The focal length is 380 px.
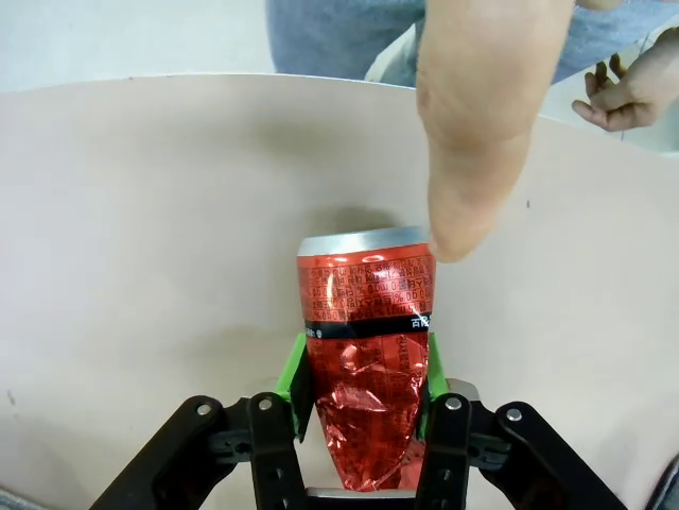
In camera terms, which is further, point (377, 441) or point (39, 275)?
point (39, 275)

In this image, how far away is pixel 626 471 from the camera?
0.207 metres

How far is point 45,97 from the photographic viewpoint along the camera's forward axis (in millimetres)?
135

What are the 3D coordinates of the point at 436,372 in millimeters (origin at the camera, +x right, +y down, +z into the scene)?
(32, 38, 126)

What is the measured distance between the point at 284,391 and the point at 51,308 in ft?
0.429

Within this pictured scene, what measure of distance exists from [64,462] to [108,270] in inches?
4.96

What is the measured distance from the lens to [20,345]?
14.8cm

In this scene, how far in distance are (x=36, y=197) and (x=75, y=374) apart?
89mm

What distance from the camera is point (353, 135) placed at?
0.509ft

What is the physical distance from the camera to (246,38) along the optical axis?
3.029 feet

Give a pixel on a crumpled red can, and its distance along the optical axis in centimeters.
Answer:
(368, 362), 11.9 centimeters

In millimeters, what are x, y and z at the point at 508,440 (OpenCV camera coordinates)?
(46, 50, 93)

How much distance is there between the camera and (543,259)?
17.3 centimetres

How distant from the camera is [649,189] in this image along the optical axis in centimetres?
17.7

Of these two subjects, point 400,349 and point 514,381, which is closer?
point 400,349

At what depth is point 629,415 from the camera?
0.649ft

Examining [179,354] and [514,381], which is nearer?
[179,354]

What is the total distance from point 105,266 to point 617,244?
262 millimetres
